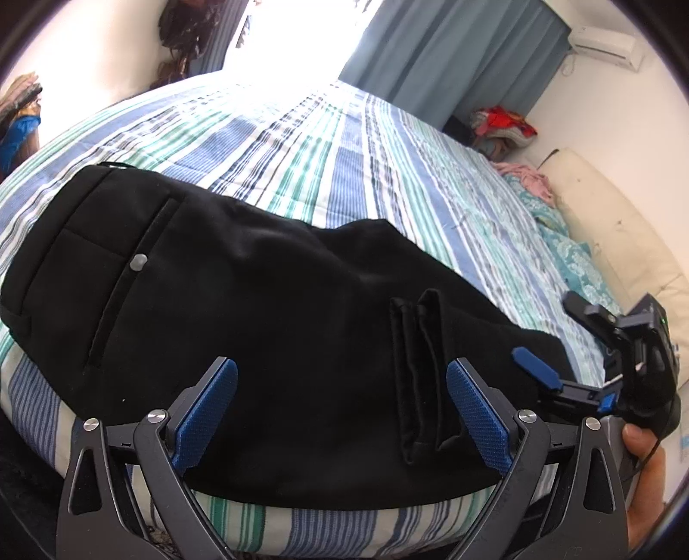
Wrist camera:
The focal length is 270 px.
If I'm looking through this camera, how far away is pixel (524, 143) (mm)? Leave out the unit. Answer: 1675
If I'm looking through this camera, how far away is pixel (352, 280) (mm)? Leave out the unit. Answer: 205
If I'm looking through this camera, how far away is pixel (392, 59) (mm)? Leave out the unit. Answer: 1566
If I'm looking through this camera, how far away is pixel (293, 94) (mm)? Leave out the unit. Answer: 637
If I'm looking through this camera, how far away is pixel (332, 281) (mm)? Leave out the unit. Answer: 193
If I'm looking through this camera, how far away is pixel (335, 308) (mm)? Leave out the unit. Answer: 184
